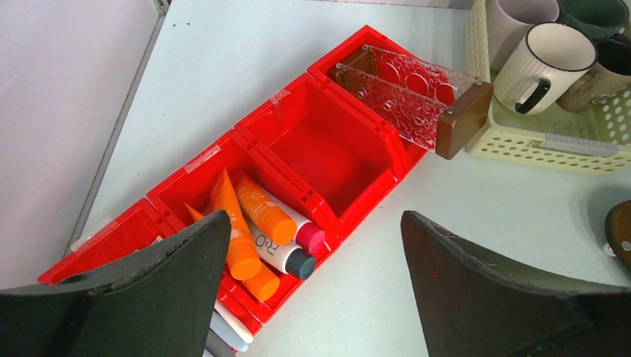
[INFO] the point at (x=132, y=44) z distance from camera: 545 mm
[INFO] straight-line distance the red bin at (x=327, y=148) to the white tube at (x=280, y=253): 182 mm
[INFO] distant one of the white tube at (x=280, y=253), the red bin at (x=327, y=148): The red bin
[INFO] deeper object, the point at (x=564, y=278) vs the point at (x=545, y=116): The point at (x=545, y=116)
[INFO] farther target (the point at (x=457, y=254), the point at (x=97, y=59)): The point at (x=97, y=59)
[INFO] the point at (x=40, y=165) distance from viewpoint: 388 mm
[INFO] dist the point at (x=564, y=278) to the point at (x=40, y=165): 508 mm
[INFO] 3D distance between the point at (x=132, y=44) and the point at (x=115, y=178): 260 mm
